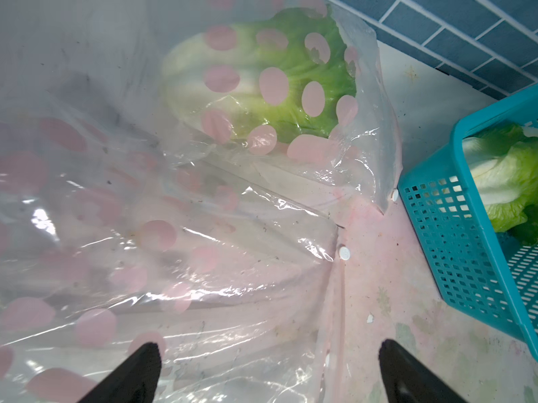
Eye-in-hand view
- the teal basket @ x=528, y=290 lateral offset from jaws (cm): 37 right
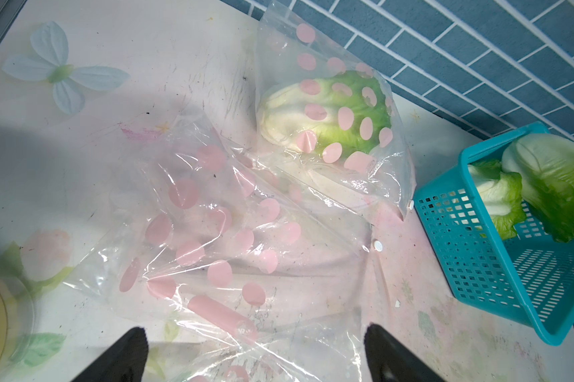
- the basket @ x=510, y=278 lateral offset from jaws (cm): 33 right
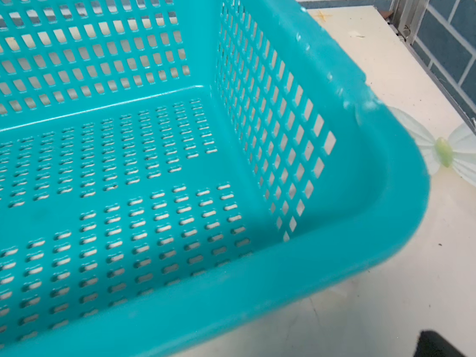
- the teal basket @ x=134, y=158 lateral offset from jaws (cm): 11 left
